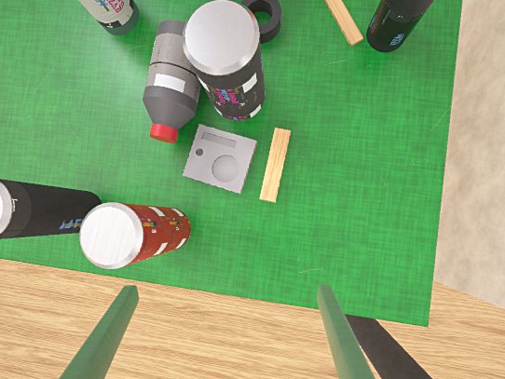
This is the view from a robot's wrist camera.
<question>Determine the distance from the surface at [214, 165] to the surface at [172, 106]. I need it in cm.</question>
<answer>8.2</answer>
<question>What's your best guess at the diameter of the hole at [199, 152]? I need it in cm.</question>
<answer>0.9</answer>
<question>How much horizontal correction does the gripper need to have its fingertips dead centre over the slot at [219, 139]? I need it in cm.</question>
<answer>13.7</answer>
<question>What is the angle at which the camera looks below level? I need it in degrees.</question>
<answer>83</answer>
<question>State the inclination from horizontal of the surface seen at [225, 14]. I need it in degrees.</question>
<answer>0</answer>
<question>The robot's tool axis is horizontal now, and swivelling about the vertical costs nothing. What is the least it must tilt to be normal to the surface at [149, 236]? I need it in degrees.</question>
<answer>0</answer>
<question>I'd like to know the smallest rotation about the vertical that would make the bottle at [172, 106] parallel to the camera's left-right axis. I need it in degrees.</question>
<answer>79</answer>
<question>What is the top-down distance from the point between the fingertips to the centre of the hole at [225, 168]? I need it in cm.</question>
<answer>10.1</answer>
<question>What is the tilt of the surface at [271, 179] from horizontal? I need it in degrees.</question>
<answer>0</answer>
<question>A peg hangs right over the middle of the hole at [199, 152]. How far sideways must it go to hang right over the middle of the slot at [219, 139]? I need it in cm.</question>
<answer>2.8</answer>
